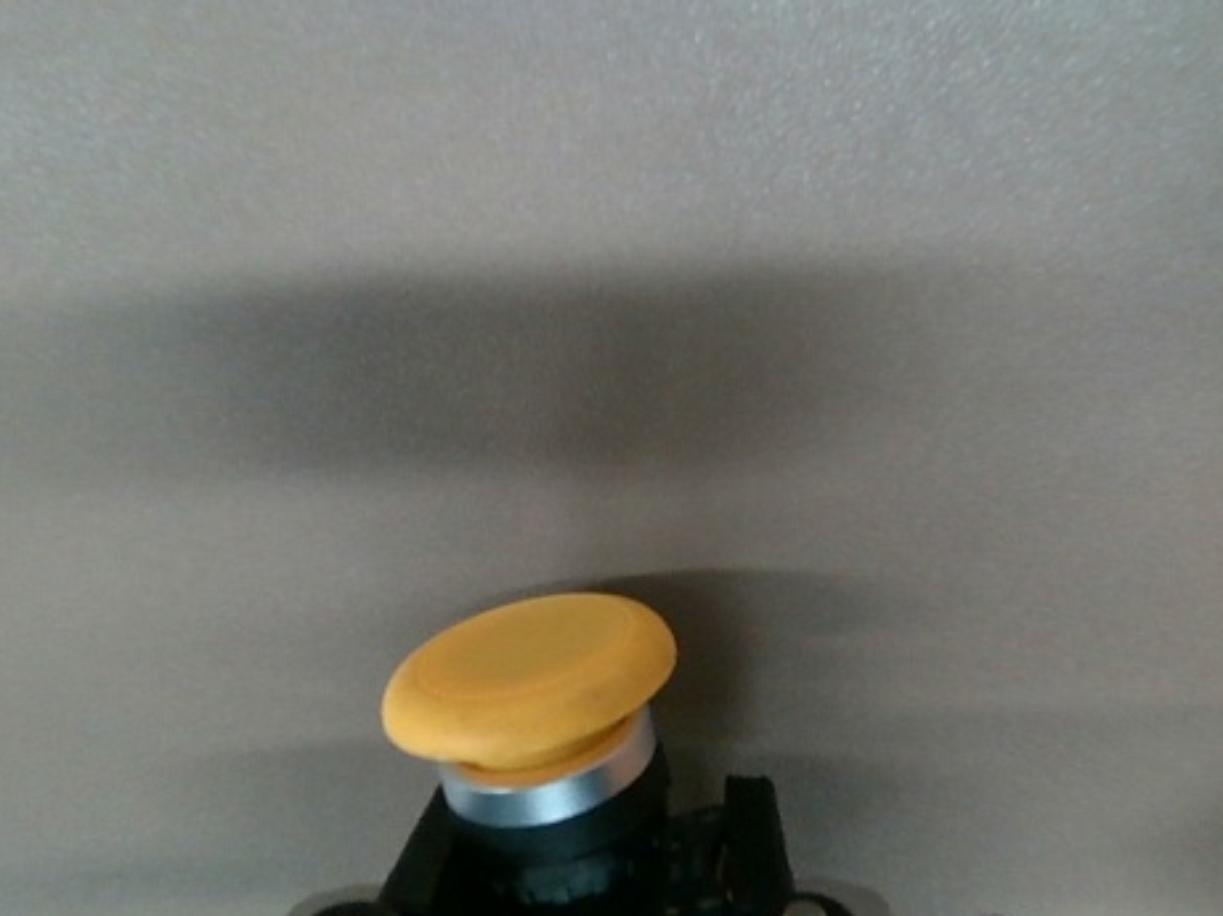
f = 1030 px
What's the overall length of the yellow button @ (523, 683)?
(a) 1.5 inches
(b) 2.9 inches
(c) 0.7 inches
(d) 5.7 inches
(a)
